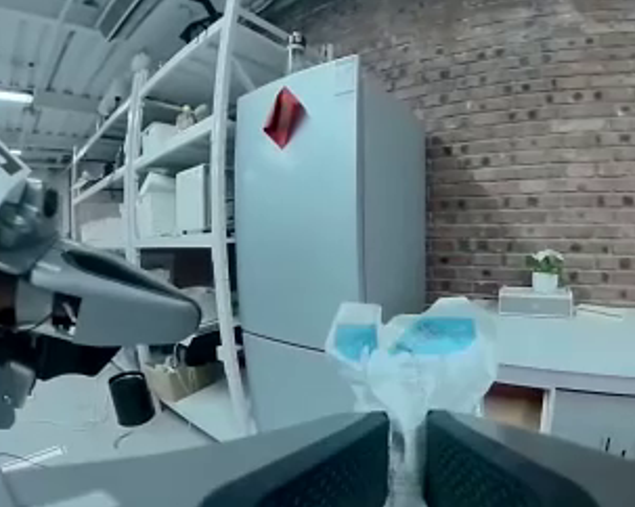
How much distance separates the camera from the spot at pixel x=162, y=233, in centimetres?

Close to 161.3 cm.

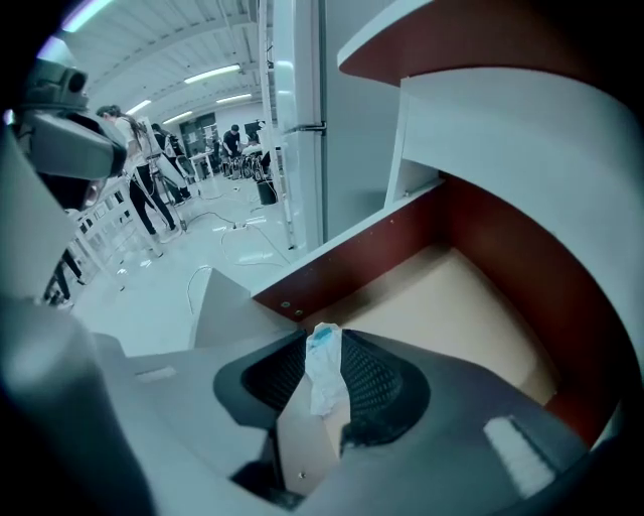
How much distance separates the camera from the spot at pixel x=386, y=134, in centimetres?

Close to 28.4 cm.

